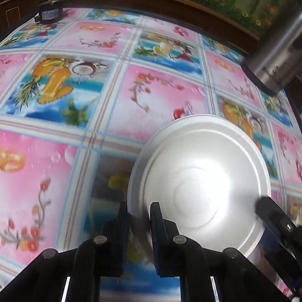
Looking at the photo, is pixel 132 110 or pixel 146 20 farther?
pixel 146 20

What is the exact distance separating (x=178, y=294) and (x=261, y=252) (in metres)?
0.13

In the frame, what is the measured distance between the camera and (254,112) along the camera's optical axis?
0.906 ft

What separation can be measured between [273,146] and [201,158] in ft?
0.69

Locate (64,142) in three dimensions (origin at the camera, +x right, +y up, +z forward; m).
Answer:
(-0.086, 0.009, 0.156)

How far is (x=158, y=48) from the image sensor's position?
278 millimetres

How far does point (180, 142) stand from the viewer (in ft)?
0.45

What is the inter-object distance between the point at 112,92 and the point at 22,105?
4.56 inches

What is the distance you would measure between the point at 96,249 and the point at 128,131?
0.13 meters

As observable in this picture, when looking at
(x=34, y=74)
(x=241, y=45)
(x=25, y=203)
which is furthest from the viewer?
(x=241, y=45)

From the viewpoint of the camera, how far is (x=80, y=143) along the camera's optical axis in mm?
160

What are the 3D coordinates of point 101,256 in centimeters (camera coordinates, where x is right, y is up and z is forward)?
(-2.2, -4.8, 6.5)

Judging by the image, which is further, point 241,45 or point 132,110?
point 241,45

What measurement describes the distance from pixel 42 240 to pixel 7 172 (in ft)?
0.25

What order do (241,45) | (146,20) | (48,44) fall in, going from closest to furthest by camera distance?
(48,44), (146,20), (241,45)

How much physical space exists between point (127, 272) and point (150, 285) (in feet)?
0.08

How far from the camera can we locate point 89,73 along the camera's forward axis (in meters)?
0.20

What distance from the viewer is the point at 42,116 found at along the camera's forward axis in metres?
0.16

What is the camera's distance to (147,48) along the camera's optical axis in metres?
0.27

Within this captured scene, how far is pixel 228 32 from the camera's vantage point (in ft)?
2.76

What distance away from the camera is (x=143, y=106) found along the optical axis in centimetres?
20.1

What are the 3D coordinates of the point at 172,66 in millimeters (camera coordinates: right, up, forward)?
(38, 143, 260)
